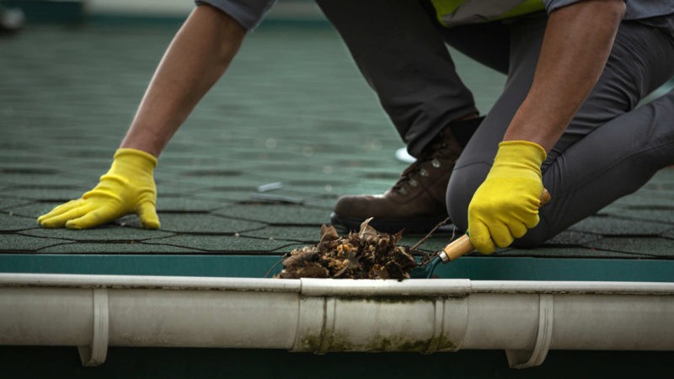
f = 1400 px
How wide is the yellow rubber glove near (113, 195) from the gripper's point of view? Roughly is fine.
0.1 m

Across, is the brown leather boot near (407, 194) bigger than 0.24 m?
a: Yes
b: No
b

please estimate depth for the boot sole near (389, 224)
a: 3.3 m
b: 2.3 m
b

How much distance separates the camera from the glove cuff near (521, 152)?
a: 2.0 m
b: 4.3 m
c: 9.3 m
a

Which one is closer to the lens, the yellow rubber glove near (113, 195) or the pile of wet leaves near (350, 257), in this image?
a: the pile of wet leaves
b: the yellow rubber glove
a

